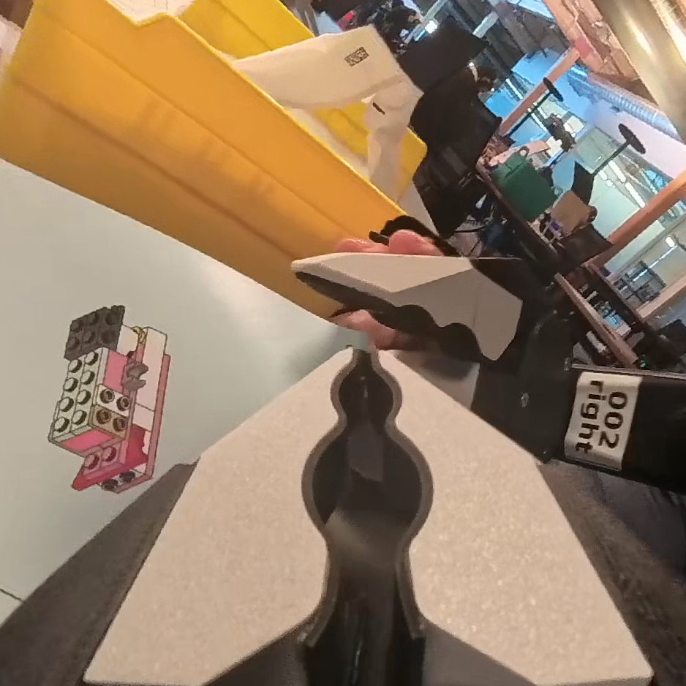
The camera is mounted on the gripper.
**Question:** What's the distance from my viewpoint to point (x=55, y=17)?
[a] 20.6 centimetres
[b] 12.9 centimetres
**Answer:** a

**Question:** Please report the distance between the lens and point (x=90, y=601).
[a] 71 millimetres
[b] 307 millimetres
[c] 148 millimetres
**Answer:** a

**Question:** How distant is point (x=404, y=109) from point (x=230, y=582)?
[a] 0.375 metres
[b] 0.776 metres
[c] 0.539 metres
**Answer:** a

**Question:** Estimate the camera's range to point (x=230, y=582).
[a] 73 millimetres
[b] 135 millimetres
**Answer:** a

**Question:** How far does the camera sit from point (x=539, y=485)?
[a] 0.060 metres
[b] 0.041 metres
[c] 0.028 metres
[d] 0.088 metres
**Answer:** d

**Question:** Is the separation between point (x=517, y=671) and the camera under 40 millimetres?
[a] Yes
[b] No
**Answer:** b

